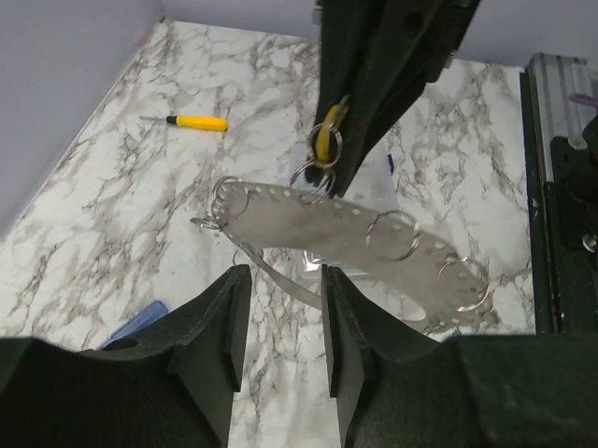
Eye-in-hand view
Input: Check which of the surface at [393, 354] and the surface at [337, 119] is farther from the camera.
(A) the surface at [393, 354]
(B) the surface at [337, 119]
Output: B
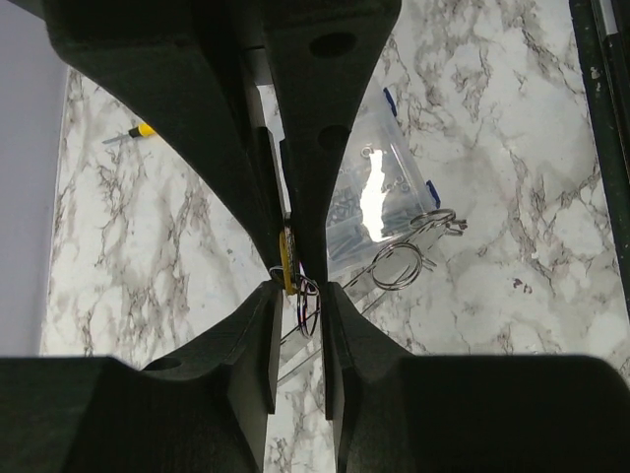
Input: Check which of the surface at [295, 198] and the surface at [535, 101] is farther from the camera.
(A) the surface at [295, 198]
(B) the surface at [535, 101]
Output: B
